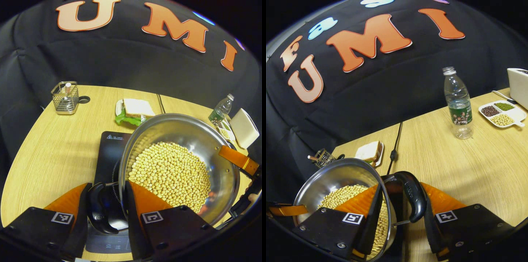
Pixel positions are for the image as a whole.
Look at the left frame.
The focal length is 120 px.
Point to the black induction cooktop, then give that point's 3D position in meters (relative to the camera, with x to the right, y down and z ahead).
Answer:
(110,156), at (-0.041, 0.059, 0.227)

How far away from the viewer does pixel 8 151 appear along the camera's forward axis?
36.4 cm

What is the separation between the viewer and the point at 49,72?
454mm

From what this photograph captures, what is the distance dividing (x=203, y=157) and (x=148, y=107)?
0.263m

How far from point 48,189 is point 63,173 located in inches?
2.40

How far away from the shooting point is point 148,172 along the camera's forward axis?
19.4 centimetres

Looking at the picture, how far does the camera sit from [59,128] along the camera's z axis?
30.6cm

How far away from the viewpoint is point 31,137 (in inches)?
10.03

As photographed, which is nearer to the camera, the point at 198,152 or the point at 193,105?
the point at 198,152

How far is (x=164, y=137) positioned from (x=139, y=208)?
19.0cm

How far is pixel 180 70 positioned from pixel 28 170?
74.2 centimetres

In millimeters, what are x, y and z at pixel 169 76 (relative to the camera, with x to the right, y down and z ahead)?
(208, -305, 505)

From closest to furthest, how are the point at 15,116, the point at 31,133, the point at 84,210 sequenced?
the point at 84,210, the point at 31,133, the point at 15,116

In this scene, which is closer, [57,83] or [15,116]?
[15,116]

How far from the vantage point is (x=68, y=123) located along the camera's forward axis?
13.03 inches

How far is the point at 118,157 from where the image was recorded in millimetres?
230

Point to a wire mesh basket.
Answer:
(64, 97)

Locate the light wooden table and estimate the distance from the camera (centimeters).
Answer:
(48, 153), 24.3 centimeters

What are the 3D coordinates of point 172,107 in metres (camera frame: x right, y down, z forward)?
(0.202, -0.127, 0.529)

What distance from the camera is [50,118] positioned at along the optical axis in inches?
12.77
